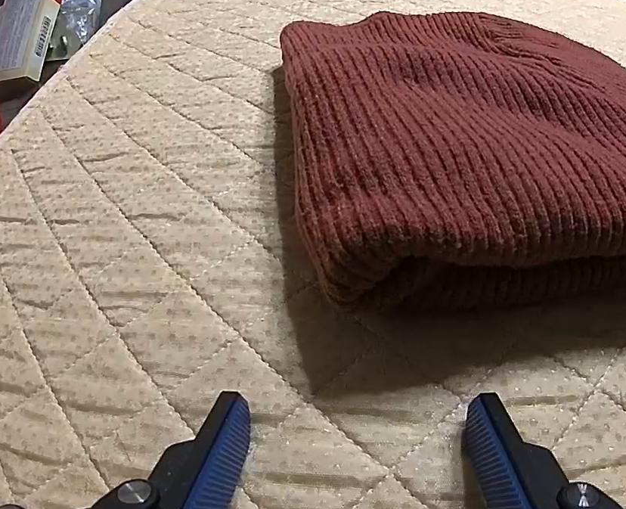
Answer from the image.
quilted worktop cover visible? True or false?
true
